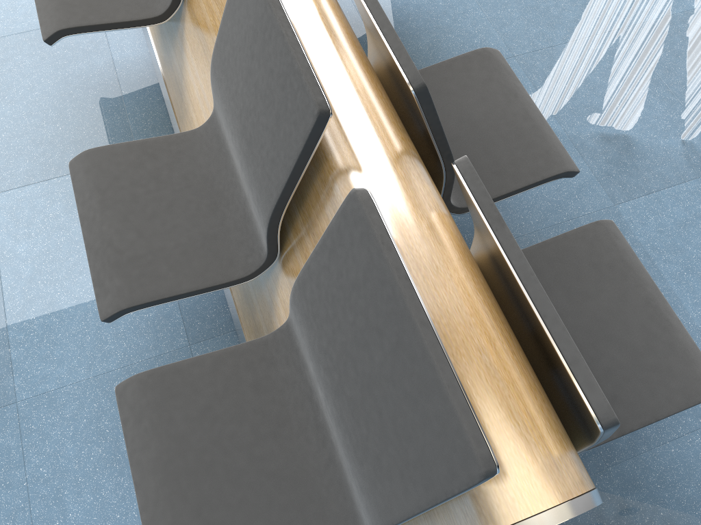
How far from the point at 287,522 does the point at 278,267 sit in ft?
1.88

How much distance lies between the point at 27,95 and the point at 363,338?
1855 mm

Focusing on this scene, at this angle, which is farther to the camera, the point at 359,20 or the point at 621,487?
the point at 359,20

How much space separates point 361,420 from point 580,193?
55.1 inches

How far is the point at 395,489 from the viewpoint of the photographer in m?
0.98

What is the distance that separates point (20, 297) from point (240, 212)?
82 centimetres

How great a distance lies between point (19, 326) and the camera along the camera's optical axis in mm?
1803

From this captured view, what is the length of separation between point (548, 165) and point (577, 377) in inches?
35.7

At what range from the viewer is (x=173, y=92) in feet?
6.95

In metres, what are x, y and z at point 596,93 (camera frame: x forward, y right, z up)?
(2.32, 0.94, 0.65)

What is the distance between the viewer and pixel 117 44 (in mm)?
2351

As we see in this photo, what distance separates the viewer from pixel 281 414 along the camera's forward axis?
4.36 ft

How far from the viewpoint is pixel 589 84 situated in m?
2.34

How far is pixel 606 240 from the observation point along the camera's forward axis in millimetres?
1531

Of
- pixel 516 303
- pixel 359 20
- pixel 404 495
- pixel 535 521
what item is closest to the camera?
pixel 535 521

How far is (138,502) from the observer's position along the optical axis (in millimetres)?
1235

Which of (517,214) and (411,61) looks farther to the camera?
(517,214)

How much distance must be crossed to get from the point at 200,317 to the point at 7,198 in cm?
80

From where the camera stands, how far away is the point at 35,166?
81.6 inches

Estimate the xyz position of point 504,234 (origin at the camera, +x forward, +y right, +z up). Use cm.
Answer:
(97, 25, 5)

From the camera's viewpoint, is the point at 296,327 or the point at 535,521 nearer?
the point at 535,521

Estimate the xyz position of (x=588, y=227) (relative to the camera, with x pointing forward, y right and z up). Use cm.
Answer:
(155, 61, 9)

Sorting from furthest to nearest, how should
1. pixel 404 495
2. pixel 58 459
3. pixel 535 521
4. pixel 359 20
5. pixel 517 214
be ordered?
pixel 359 20
pixel 517 214
pixel 58 459
pixel 404 495
pixel 535 521
